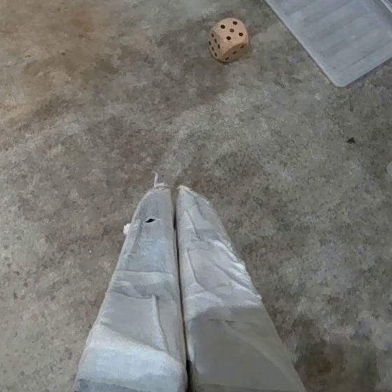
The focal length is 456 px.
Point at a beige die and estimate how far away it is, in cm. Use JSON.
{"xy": [228, 39], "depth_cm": 71.5}
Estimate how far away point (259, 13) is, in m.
0.786
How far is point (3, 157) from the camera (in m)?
0.689
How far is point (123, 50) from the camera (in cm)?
74.9
